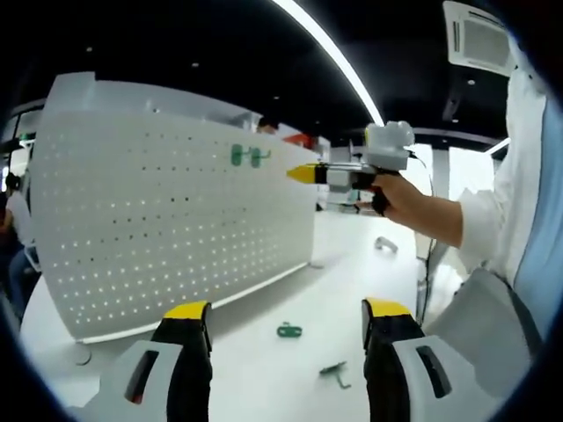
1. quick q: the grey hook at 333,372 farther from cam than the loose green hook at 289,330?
Nope
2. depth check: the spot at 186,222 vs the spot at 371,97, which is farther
The spot at 371,97
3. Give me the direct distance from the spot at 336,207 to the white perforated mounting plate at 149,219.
84 inches
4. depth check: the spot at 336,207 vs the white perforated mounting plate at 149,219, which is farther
The spot at 336,207
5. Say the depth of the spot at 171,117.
9 inches
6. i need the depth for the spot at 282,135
156 inches
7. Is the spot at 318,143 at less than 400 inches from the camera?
Yep
